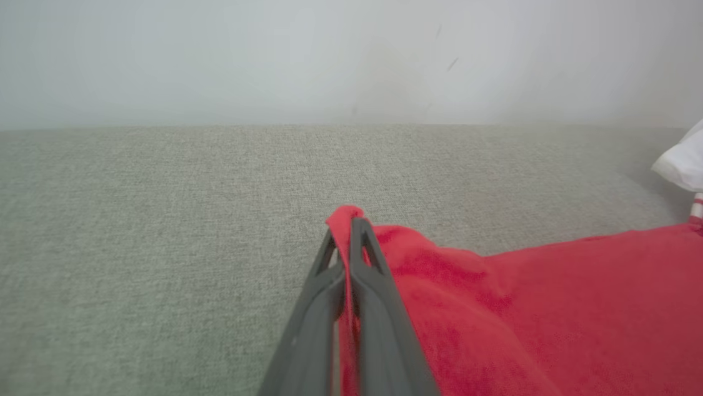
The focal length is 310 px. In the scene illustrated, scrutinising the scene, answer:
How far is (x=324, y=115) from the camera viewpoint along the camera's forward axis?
1.318 feet

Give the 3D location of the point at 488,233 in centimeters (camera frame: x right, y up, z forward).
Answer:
(7.9, -2.0, 17.3)

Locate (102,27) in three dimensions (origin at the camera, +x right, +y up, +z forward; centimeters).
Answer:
(-23.7, 16.3, 28.2)

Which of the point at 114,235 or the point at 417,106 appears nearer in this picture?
the point at 114,235

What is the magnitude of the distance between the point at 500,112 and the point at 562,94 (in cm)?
10.3

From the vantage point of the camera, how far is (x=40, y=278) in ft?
0.374

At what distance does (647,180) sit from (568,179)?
9.1 centimetres

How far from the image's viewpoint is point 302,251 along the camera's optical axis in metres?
0.142

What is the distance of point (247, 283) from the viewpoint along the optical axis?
0.125 meters

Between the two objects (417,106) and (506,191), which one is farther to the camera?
(417,106)

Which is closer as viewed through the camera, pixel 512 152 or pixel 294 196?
pixel 294 196

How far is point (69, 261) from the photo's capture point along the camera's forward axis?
0.121 m

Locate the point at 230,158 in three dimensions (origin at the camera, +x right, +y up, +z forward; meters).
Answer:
(-0.078, 0.025, 0.195)

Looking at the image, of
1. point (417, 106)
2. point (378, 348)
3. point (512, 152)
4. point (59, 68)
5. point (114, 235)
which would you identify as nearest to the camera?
point (378, 348)

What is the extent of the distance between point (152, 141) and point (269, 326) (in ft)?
0.548

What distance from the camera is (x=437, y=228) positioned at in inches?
6.67

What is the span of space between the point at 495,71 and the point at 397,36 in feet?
0.508

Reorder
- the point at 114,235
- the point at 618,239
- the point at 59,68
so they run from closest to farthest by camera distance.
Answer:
1. the point at 114,235
2. the point at 618,239
3. the point at 59,68

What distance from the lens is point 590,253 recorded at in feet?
0.557

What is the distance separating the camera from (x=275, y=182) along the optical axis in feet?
0.594

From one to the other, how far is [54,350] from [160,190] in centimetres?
8.9

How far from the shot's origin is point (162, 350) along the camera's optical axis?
0.101 meters

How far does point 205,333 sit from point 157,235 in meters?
0.059
